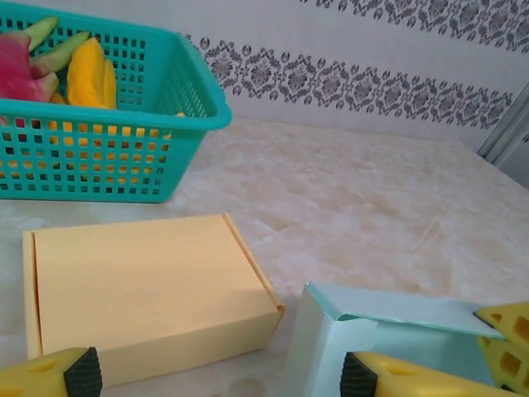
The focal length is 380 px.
[request] Does the right side of the frame lie nearer to the paper box at (x=170, y=295) than the left side does?
[reply] No
[request] If the camera wanted to lean toward the paper box at (x=170, y=295), which way would it lean, right or left?
[reply] Left
